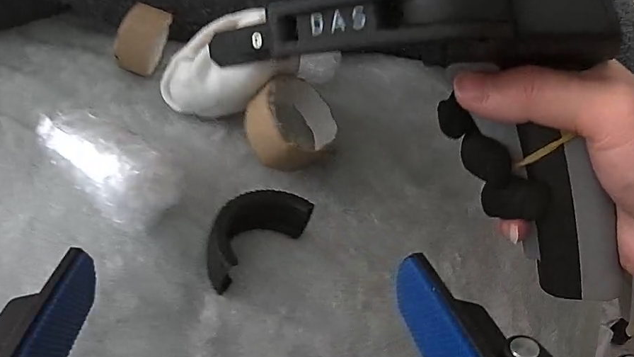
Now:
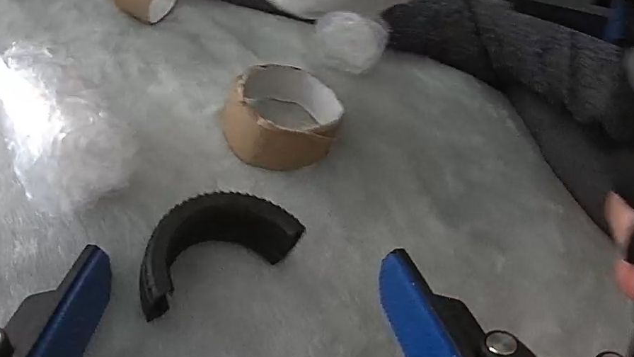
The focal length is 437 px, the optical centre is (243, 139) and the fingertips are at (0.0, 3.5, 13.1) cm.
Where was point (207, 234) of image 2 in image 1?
[245, 226]
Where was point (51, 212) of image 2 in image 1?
[131, 231]
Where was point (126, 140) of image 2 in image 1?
[174, 168]
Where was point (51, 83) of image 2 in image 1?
[108, 137]
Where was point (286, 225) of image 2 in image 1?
[301, 206]
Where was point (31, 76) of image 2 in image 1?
[89, 135]
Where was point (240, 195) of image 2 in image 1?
[262, 192]
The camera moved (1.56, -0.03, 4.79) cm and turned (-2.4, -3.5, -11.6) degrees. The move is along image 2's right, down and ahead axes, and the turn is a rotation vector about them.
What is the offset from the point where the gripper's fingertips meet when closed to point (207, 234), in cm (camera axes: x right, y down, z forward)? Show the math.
Match in image 1: (245, 226)
Lens distortion: small
Without the rotation = (245, 226) rotated by (2.4, 3.5, 11.6) degrees = (256, 209)
Parallax in x = 256 - 207 = 49 px
Pixels from centre = 256 - 243 = 13 px
Depth = (focal length * move right - pixels from centre * move ahead) / parallax = (437 * 1.56 - 13 * 4.79) / 49 = (681.72 - 62.27) / 49 = 619.45 / 49 = 12.6 cm
Right of the camera = (x - centre x) * depth / focal length = (207 - 243) * 12.6 / 437 = -1.0 cm
Down from the camera = (y - centre y) * depth / focal length = (234 - 139) * 12.6 / 437 = 2.7 cm
From the fingertips = (right, down, depth) - fingertips = (-1.0, 2.7, 12.6) - (0.0, 3.5, 13.1) = (-1.0, -0.8, -0.5) cm
Between the fingers? yes
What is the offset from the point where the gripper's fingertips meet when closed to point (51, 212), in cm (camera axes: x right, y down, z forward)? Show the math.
Match in image 1: (131, 231)
Lens distortion: too large to triangulate
Estimated depth: about 12.1 cm
Right of the camera: about -5.8 cm
Down from the camera: about 2.2 cm
From the fingertips = (right, down, depth) - fingertips = (-5.8, 2.2, 12.1) - (0.0, 3.5, 13.1) = (-5.8, -1.3, -1.0) cm
Between the fingers? no
